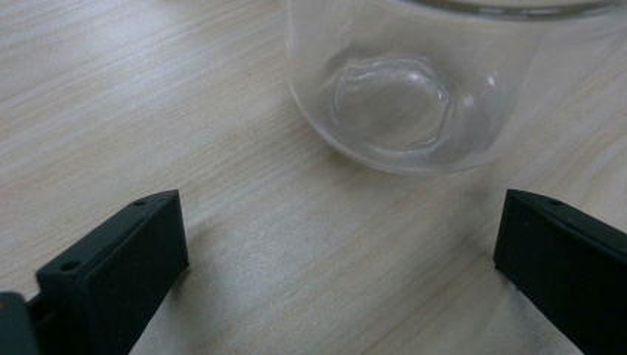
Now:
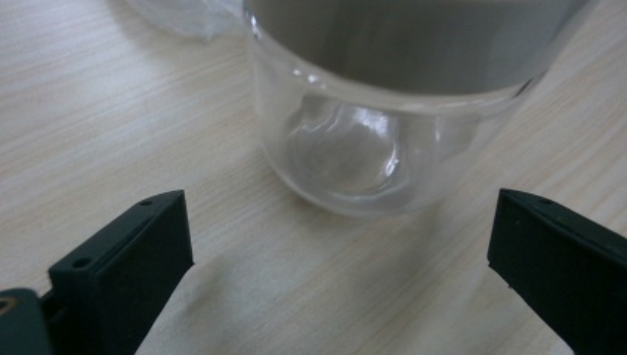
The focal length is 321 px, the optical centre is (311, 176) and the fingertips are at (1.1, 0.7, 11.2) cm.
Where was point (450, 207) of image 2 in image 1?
[507, 167]
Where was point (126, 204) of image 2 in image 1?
[143, 160]
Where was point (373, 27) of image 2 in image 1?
out of view
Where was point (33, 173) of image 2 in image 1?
[46, 127]
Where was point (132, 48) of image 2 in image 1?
out of view
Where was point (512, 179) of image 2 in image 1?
[582, 136]
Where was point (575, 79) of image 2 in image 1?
out of view
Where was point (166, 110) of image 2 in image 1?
[184, 58]
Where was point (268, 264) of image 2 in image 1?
[299, 226]
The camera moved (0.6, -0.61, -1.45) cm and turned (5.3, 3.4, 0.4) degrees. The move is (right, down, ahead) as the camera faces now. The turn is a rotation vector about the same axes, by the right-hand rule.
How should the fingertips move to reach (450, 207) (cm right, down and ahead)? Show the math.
Match in image 1: (507, 167)
Lens distortion: small
With the camera's turn undone = (507, 167) rotated by (-5.3, -3.4, -0.4) degrees = (482, 195)
Disparity in x = 482 − 450 = 32 px
Pixels from centre = 482 − 311 = 171 px
Depth = (focal length × move right − pixels from centre × move ahead) / disparity = (321 × 0.6 − 171 × (-1.45)) / 32 = (192.6 − (-247.95)) / 32 = 440.55 / 32 = 13.8 cm
Right of the camera = (x − centre x) × depth / focal length = (450 − 311) × 13.8 / 321 = 6.0 cm
Down from the camera = (y − centre y) × depth / focal length = (207 − 176) × 13.8 / 321 = 1.3 cm
Offset = (right, down, depth) − fingertips = (6.0, 1.3, 13.8) − (1.1, 0.7, 11.2) = (4.9, 0.6, 2.6) cm
Between the fingers? no
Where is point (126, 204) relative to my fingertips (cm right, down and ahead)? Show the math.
Match in image 1: (143, 160)
Lens distortion: small
With the camera's turn undone = (143, 160) rotated by (-5.3, -3.4, -0.4) degrees = (118, 191)
Disparity in y = 191 − 204 = -13 px
Pixels from centre = 191 − 176 = 15 px
Depth = (focal length × move down − pixels from centre × move ahead) / disparity = (321 × (-0.61) − 15 × (-1.45)) / (-13) = (-195.81 − (-21.75)) / (-13) = -174.06 / (-13) = 13.4 cm
Right of the camera = (x − centre x) × depth / focal length = (126 − 311) × 13.4 / 321 = -7.7 cm
Down from the camera = (y − centre y) × depth / focal length = (204 − 176) × 13.4 / 321 = 1.2 cm
Offset = (right, down, depth) − fingertips = (-7.7, 1.2, 13.4) − (1.1, 0.7, 11.2) = (-8.8, 0.5, 2.2) cm
Between the fingers? no
